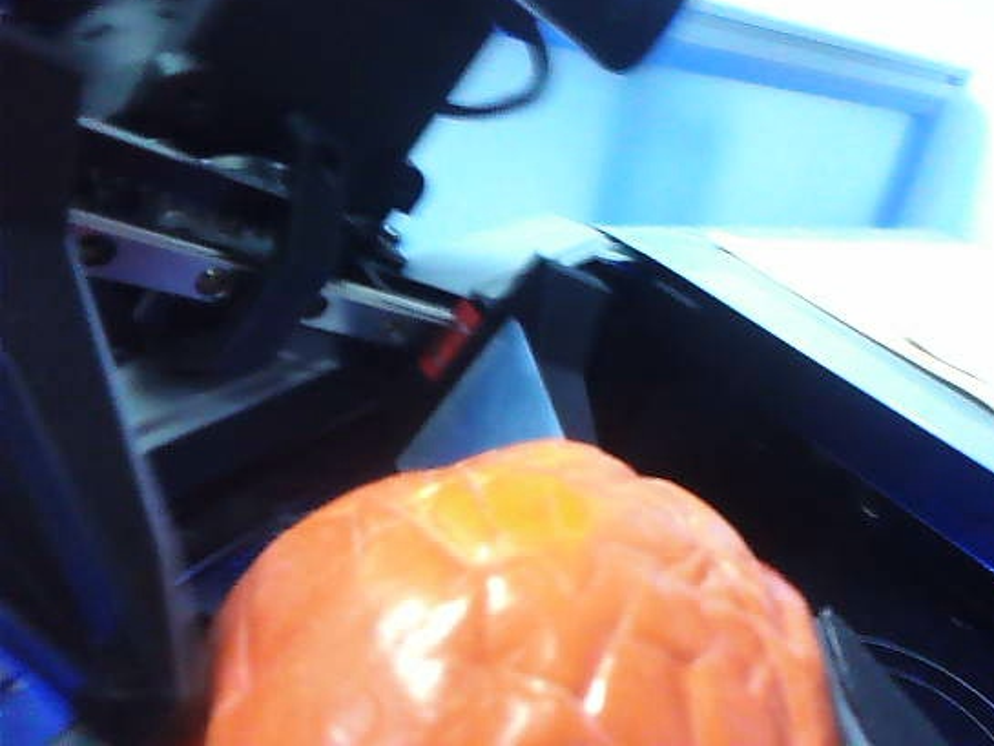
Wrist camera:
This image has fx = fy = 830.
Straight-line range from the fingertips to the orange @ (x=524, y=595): 24 mm.
